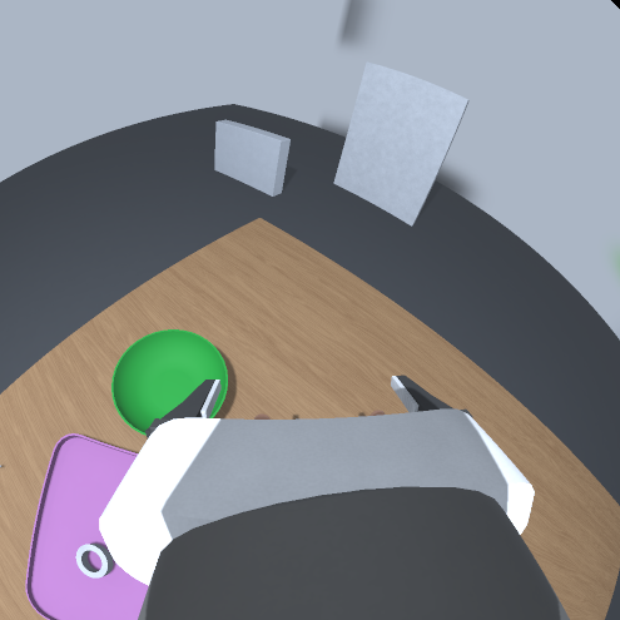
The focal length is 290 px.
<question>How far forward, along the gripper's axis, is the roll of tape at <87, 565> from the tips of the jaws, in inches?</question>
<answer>0.4 in</answer>
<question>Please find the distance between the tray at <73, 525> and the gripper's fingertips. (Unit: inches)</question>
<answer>16.4 in</answer>
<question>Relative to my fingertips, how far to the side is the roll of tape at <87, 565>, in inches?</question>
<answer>left: 10.7 in</answer>
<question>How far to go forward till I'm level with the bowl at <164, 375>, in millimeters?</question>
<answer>270 mm</answer>
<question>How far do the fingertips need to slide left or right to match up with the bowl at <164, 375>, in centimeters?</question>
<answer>left: 20.0 cm</answer>
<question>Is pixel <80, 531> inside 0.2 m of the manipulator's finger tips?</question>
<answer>no</answer>
